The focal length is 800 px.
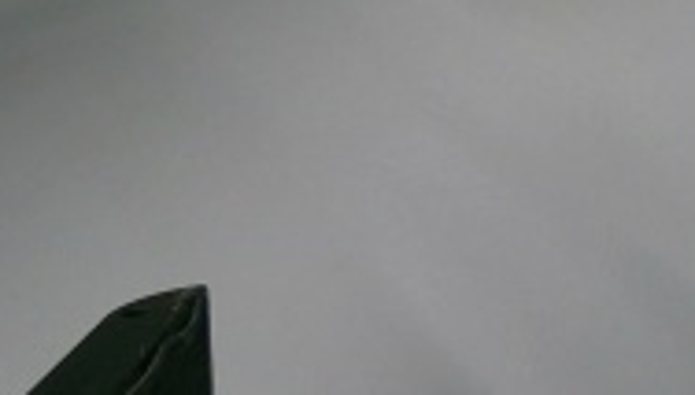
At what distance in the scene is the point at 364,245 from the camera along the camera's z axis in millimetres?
222

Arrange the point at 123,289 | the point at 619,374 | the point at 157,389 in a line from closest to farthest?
the point at 157,389, the point at 619,374, the point at 123,289

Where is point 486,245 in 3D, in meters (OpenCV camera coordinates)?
(0.037, 0.013, 0.211)

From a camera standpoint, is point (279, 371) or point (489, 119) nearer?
point (279, 371)

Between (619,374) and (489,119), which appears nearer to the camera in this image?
(619,374)

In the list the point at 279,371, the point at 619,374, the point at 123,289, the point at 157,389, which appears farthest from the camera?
the point at 123,289

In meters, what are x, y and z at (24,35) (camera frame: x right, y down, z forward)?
(-0.129, -0.064, 0.339)

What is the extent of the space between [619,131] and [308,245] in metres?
0.093

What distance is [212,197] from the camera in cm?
25.0

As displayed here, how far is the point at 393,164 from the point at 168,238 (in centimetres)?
7.1

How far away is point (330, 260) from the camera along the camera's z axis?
22.1 centimetres

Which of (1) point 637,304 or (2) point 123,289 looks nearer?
(1) point 637,304

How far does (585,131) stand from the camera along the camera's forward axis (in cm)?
22.7

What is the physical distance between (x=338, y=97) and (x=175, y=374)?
0.185 metres

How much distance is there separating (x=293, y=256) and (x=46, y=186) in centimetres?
10.0

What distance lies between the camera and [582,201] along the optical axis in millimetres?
211

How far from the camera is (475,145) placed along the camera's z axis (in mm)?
235

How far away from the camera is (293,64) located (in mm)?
281

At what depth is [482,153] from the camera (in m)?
0.232

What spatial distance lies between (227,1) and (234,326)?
14.8cm

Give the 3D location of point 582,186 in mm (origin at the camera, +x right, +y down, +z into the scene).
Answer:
(64, -3, 215)

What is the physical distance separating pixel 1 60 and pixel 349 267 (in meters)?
0.191

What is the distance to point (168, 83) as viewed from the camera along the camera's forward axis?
29.3 cm
